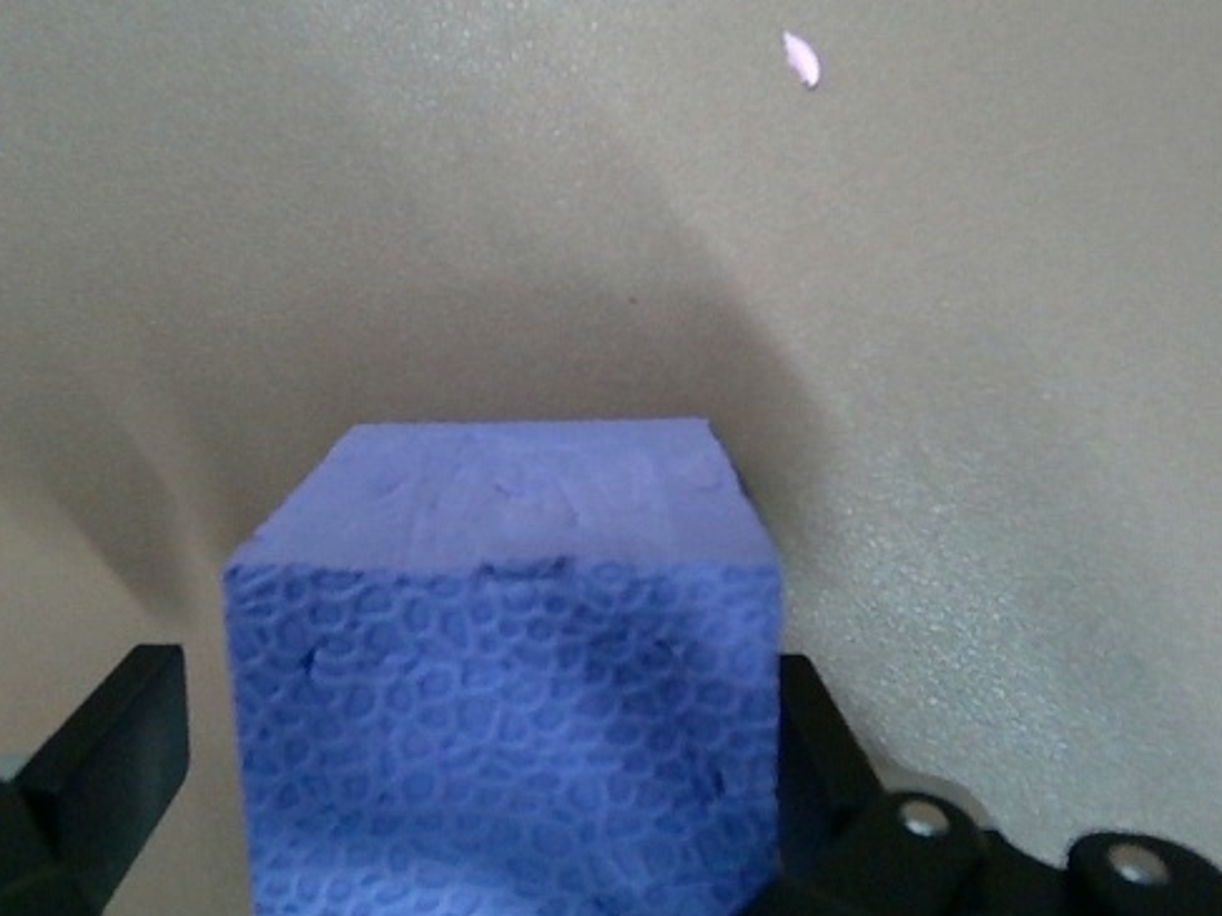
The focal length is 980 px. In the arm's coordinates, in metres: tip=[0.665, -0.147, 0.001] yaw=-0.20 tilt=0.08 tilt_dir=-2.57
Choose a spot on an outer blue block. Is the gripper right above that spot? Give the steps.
Outer blue block: pixel (503, 631)
Where the gripper would land: (477, 686)
Error right in the image ≈ 0.010 m
Error up in the image ≈ 0.039 m
Image right, in the arm's axes = (cos(yaw), sin(yaw)) = (cos(-0.20), sin(-0.20)) = (0.980, -0.199)
Image up, in the arm's axes = (-sin(yaw), cos(yaw)) = (0.199, 0.980)
Move = error right × image right + error up × image up = 0.010 × (0.980, -0.199) + 0.039 × (0.199, 0.980) = (0.018, 0.036) m
Goal = tip + move = (0.665, -0.147) + (0.018, 0.036) = (0.683, -0.111) m
Length of the move = √(0.018² + 0.036²) = 0.040 m
Lined up (within 0.02 m)? 0.040 ≥ 0.02, so no
